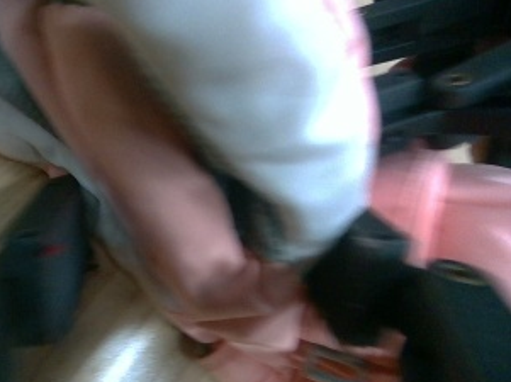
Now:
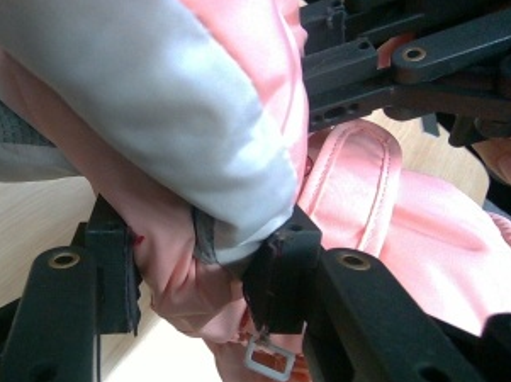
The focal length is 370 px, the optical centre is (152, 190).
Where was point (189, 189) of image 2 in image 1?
moved
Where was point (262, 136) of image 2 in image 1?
moved
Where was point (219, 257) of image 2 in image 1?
moved
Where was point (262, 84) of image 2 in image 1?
moved
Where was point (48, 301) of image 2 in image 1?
on the gripper
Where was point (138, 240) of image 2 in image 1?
moved
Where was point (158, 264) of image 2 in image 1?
moved
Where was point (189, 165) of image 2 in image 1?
moved
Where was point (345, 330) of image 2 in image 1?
on the gripper
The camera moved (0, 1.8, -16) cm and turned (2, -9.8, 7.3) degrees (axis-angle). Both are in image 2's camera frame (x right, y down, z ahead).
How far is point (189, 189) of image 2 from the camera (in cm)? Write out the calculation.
Same point in image 1: it moved, so can't triangulate
Depth ≈ 7.0 cm
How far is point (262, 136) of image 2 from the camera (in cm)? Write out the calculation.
Same point in image 1: it moved, so can't triangulate
Depth ≈ 6.6 cm
